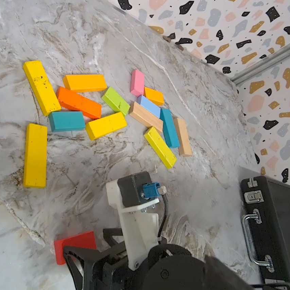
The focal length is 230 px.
What's the camera's distance to the point at [159, 106]?
(A) 23.1 inches (B) 15.5 inches
Answer: A
Judge whether the point at [239, 49] lies more than 14 inches away from the camera.
(A) Yes (B) No
Answer: A
Checking: how far is the point at [106, 80] from my camera right now?
(A) 8.9 inches (B) 19.0 inches
Answer: B
Quick one: the point at [148, 47] or the point at [115, 62], which is farther out from the camera?
(A) the point at [148, 47] (B) the point at [115, 62]
Answer: A
